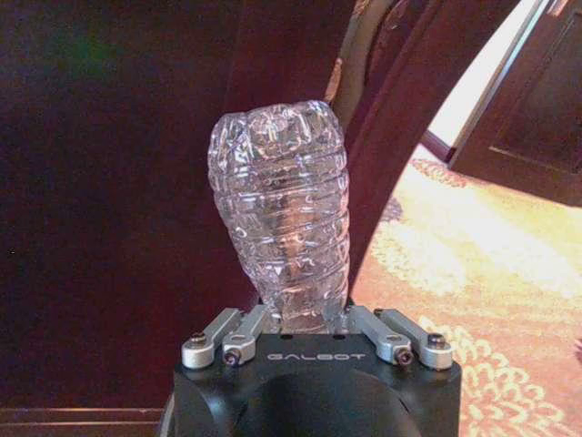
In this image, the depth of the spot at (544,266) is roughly 1.28 meters.
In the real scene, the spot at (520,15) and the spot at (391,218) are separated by 1.21 meters, point to point.
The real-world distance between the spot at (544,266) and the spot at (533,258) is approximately 0.04 meters.
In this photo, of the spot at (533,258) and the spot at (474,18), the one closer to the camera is the spot at (474,18).
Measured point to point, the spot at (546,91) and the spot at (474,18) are 1.79 meters apart.
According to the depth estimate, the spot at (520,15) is 1.61 meters from the camera.
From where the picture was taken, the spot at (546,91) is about 1.66 meters away.
